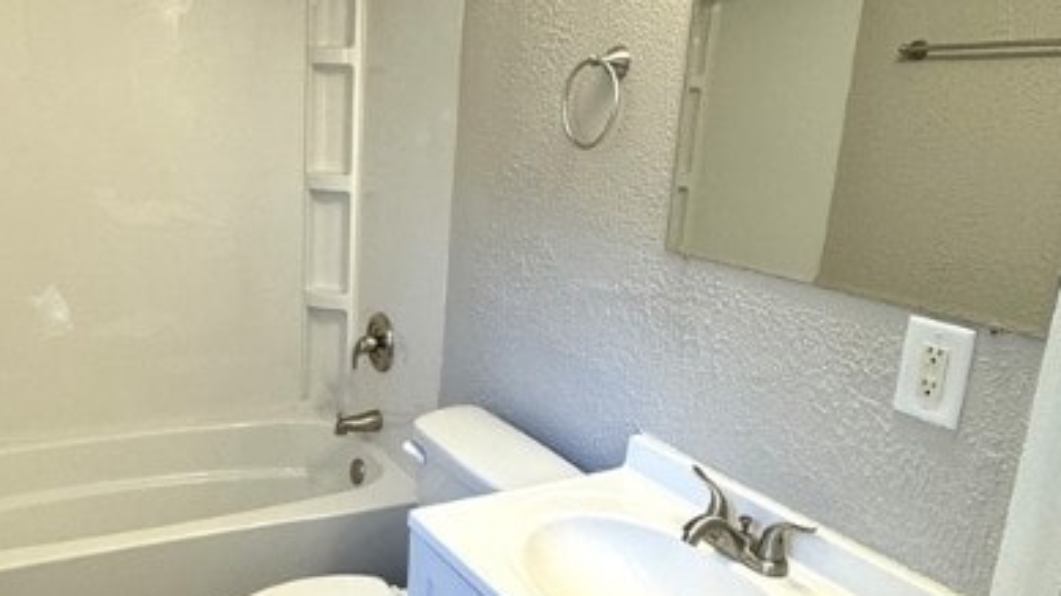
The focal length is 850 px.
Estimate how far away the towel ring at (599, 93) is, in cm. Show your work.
Edge pixels: (613, 47), (586, 152)
Actual size ≈ 20.4 cm
Size in pixels = √((613 - 586)² + (152 - 47)²) = 108 px
Depth = focal length · actual size / size in pixels = 850 · 20.4 / 108 = 160.6 cm
